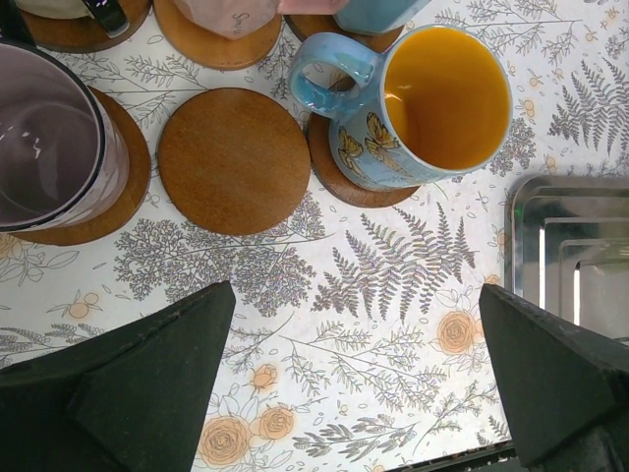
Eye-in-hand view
**Question:** If this photo were flipped horizontally, which side would the blue butterfly mug seen at column 421, row 118 be on, left or right?
a: right b: left
**Answer:** b

**Question:** Would telling the robot to swing its gripper leftward in the camera frame send it toward it or away from it, with respect to the mauve mug seen at column 35, row 161?
a: toward it b: away from it
**Answer:** a

**Question:** If you packed items into a bag while scanning the picture left to right, would the blue butterfly mug seen at column 421, row 118 go in after the mauve mug seen at column 35, row 161?
a: no b: yes
**Answer:** b

